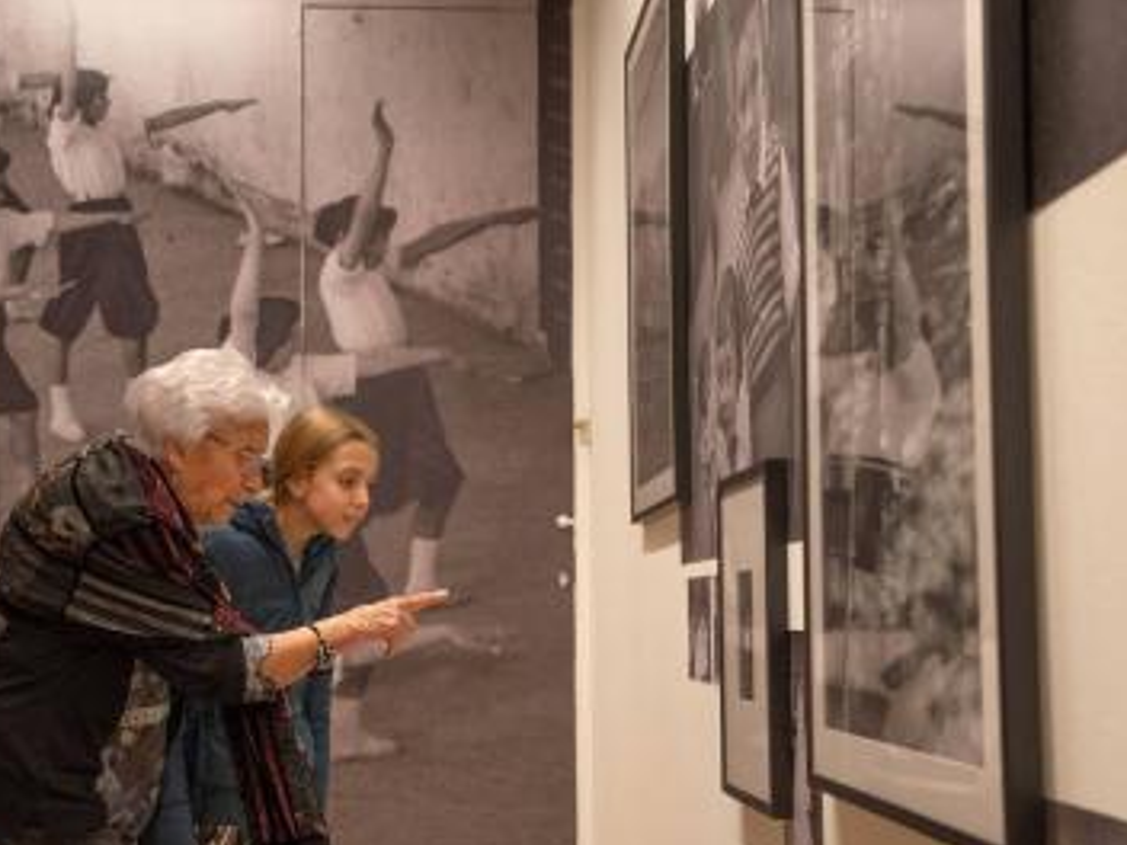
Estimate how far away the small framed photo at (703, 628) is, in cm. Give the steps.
Endpoints: (701, 575), (701, 682)
Physical size ≈ 17.9 cm
Size in pixels = 682 - 575 = 107 px
Focal length ≈ 1710 px
Distance = focal length * physical size / size in pixels = 1710 * 17.9 / 107 = 286.1 cm
